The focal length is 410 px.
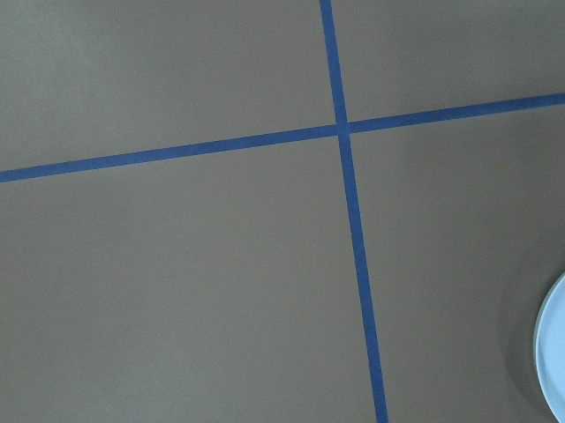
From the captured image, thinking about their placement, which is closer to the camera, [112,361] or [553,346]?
[553,346]

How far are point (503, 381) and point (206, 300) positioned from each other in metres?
0.26

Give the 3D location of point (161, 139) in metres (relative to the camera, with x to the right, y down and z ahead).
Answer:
(-0.109, -0.066, 0.368)

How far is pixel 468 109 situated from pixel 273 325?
253 mm

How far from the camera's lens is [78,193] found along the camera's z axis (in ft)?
1.22

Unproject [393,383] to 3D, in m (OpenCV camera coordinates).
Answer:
(0.095, 0.147, 0.353)

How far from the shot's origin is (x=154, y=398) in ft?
1.19

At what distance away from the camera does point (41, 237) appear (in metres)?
0.37

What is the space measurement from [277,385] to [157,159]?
22.7cm

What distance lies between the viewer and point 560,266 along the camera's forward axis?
0.35 metres

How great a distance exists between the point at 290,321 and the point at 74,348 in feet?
0.64

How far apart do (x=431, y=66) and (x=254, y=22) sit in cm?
16.0

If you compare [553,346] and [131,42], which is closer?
[553,346]

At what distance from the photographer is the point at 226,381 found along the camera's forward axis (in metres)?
0.36

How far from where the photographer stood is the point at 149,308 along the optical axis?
1.200ft

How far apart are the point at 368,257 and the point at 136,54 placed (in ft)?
0.91

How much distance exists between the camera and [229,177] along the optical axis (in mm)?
364

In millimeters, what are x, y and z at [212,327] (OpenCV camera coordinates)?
(-62, 101, 362)

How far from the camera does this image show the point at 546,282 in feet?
1.14

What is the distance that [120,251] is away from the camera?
14.50 inches
